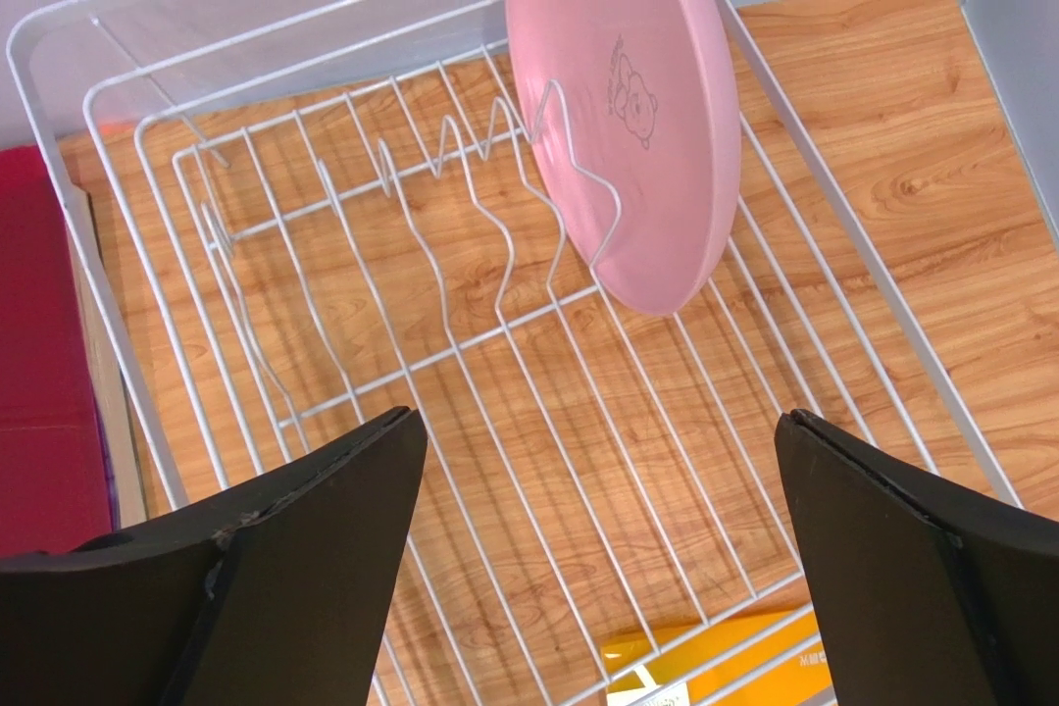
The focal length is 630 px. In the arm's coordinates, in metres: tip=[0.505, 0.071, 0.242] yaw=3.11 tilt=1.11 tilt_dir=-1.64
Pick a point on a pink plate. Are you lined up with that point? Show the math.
Pink plate: at (634, 131)
Going straight down, the gripper lands at: (574, 466)
Gap right in the image ≈ 0.024 m
Gap up in the image ≈ 0.145 m
Image right, in the arm's axes = (cos(yaw), sin(yaw)) = (cos(3.11), sin(3.11)) = (-1.000, 0.032)
Image up, in the arm's axes = (-sin(yaw), cos(yaw)) = (-0.032, -1.000)
Move = gap right × image right + gap up × image up = 0.024 × (-1.000, 0.032) + 0.145 × (-0.032, -1.000) = (-0.029, -0.144) m
New position = tip + move = (0.505, 0.071) + (-0.029, -0.144) = (0.476, -0.073) m
Distance to move = √((-0.029)² + (-0.144)²) = 0.147 m
Lined up (within 0.02 m)? 0.147 ≥ 0.02, so no
